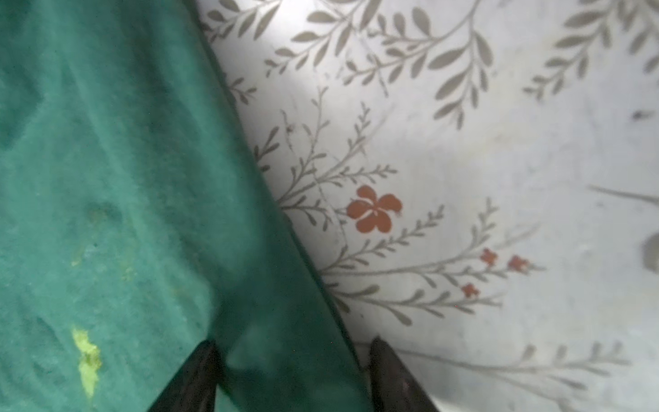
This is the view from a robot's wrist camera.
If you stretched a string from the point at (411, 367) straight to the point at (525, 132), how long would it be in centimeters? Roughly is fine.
Roughly 7 cm
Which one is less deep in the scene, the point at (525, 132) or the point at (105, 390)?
The point at (525, 132)
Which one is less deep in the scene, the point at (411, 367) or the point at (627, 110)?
The point at (627, 110)
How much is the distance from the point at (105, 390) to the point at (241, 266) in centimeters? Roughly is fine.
Roughly 7 cm
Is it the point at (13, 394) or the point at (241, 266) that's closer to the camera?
The point at (241, 266)
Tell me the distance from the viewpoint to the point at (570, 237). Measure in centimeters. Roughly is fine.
Roughly 8 cm
